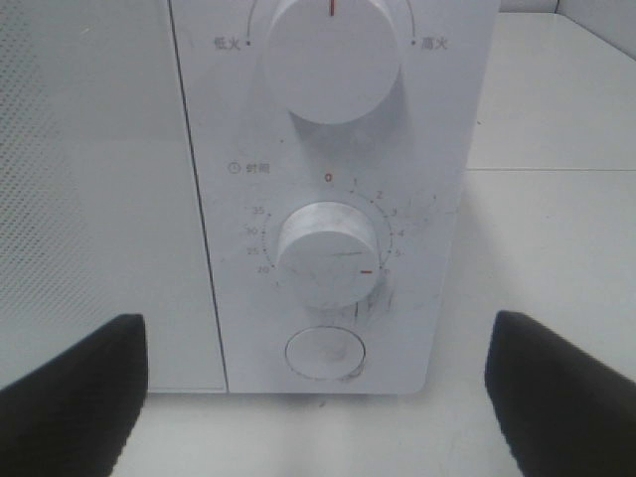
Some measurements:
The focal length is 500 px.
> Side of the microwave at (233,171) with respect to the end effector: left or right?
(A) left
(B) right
(A)
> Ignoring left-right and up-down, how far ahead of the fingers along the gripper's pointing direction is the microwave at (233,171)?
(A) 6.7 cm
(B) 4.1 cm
(A)
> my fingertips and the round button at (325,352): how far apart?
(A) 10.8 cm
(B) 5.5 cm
(A)
